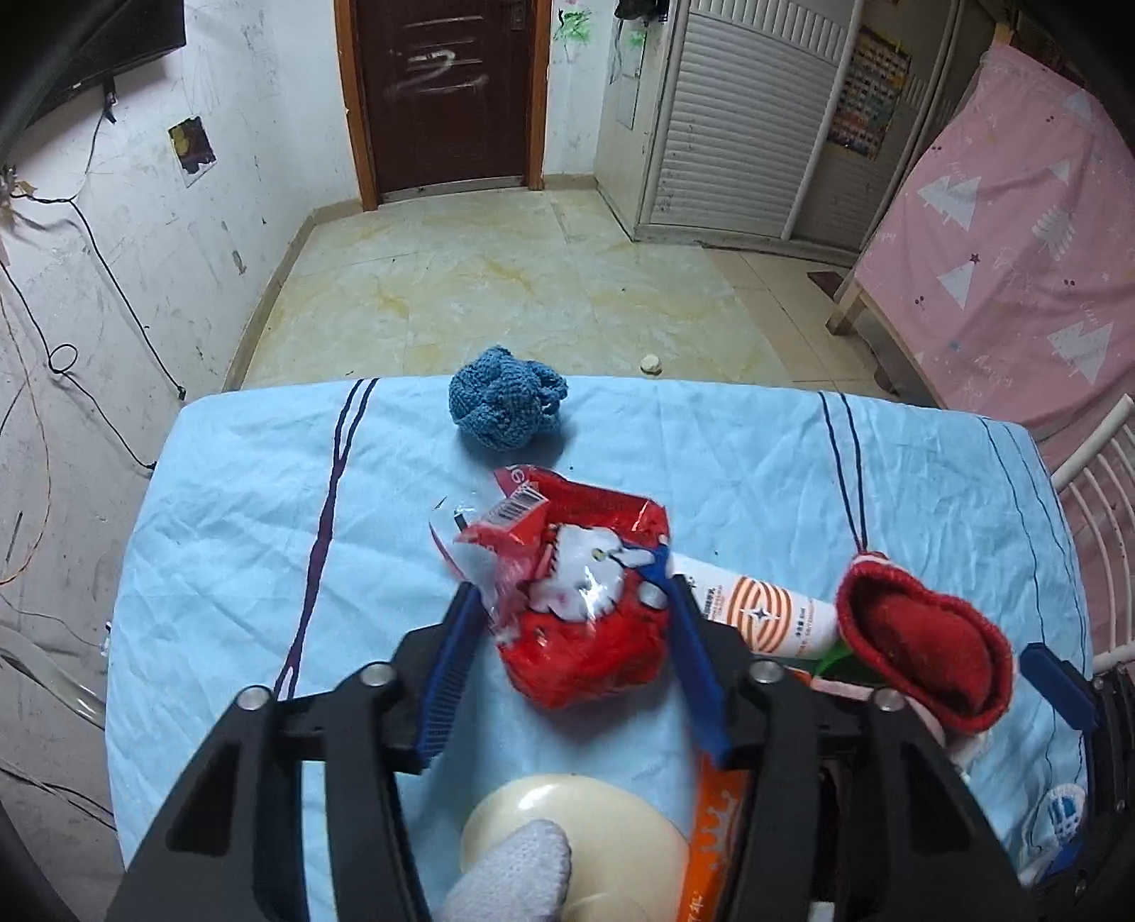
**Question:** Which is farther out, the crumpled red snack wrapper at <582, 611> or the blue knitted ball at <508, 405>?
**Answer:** The blue knitted ball.

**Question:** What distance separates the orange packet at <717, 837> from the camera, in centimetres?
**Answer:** About 9 cm.

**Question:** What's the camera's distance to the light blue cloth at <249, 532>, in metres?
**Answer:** About 0.13 m.

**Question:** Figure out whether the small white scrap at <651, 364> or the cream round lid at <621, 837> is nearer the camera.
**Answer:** The cream round lid.

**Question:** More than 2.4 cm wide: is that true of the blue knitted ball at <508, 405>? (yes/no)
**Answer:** Yes.

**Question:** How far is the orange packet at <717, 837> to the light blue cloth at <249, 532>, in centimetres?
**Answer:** About 19 cm.

